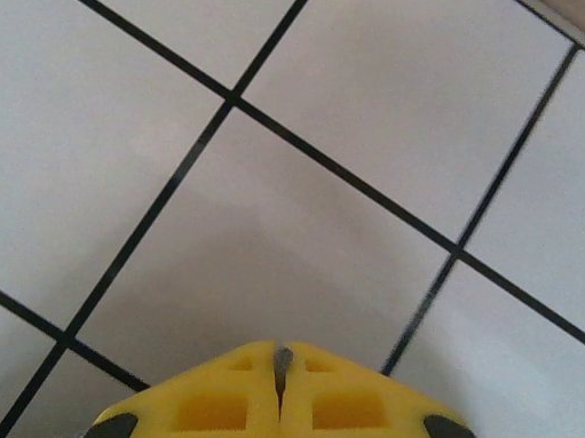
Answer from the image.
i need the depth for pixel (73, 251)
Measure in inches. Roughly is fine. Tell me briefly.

In camera coordinates, pixel (73, 251) has a depth of 6 in.

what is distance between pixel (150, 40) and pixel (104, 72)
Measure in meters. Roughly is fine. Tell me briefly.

The distance separating pixel (150, 40) and pixel (104, 72) is roughly 0.02 m.

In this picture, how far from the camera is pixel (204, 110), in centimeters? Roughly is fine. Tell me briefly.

The camera sees pixel (204, 110) at a depth of 16 cm.

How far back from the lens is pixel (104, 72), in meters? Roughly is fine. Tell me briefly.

The range from the camera to pixel (104, 72) is 0.15 m.

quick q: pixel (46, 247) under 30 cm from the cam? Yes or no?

yes

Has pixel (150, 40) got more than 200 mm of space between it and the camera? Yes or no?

no

